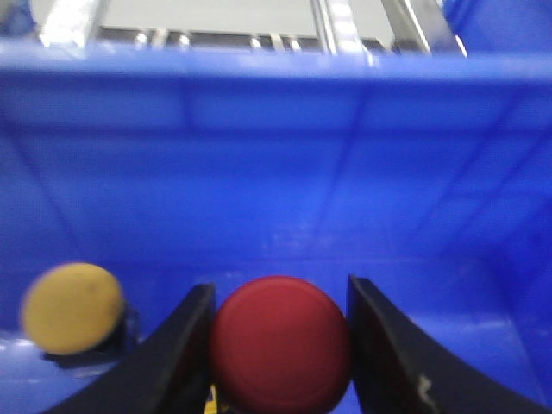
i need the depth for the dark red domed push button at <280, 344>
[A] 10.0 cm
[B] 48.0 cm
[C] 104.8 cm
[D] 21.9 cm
A
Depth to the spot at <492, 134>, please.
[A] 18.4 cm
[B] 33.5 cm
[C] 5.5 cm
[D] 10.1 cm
A
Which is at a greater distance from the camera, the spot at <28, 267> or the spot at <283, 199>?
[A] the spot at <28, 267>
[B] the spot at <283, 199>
A
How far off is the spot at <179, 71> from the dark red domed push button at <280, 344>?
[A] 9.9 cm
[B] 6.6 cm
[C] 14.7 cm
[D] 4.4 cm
A
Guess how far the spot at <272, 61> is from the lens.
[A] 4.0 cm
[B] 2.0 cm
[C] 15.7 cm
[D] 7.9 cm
C
